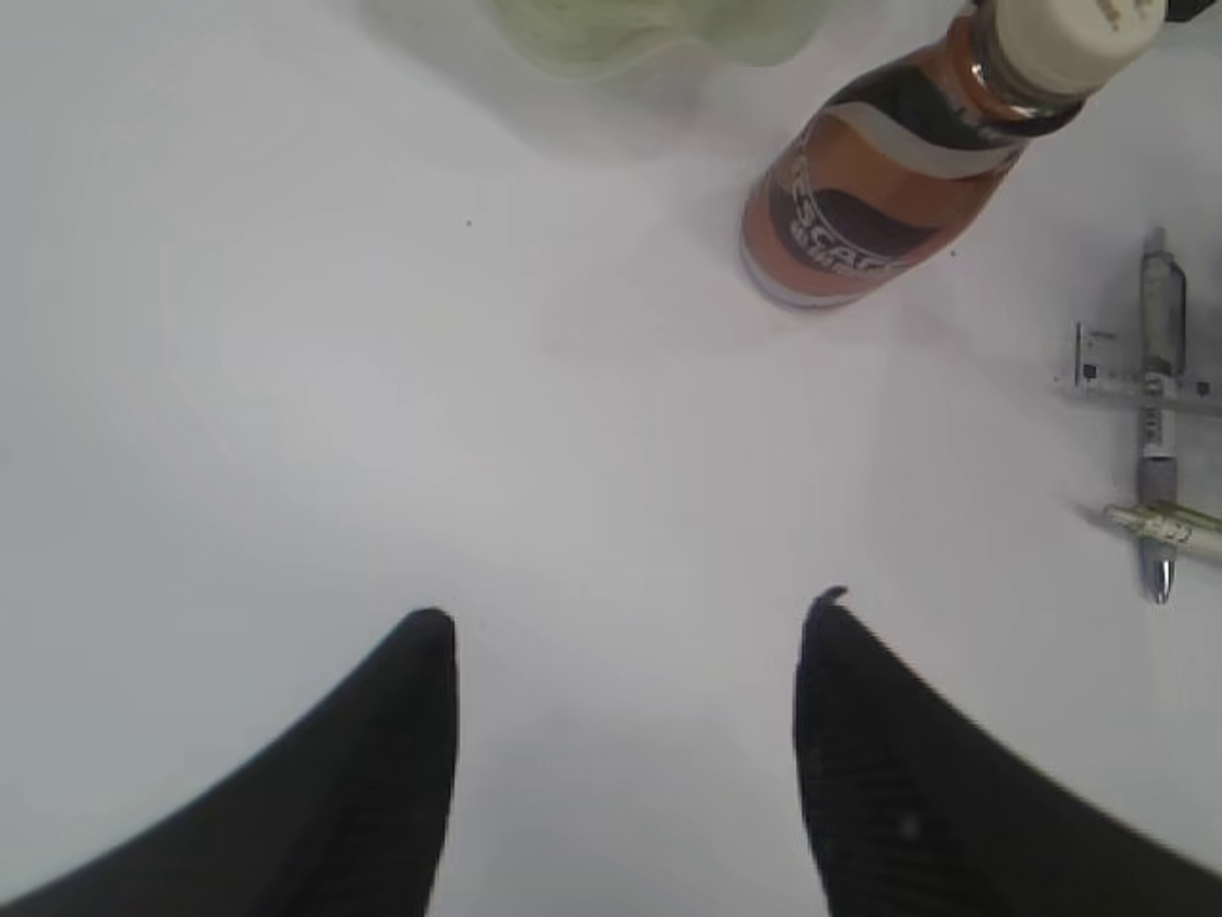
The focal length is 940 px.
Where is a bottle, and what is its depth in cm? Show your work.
Location: (898, 182)
Endpoints: (904, 55), (1010, 171)
Span in pixels = √((1010 - 904)² + (171 - 55)²) = 157 px
True span ≈ 4.1 cm
Depth = focal length · true span / span in pixels = 940 · 4.1 / 157 = 24.5 cm
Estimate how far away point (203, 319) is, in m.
0.310
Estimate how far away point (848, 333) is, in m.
0.352
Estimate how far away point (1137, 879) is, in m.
0.065
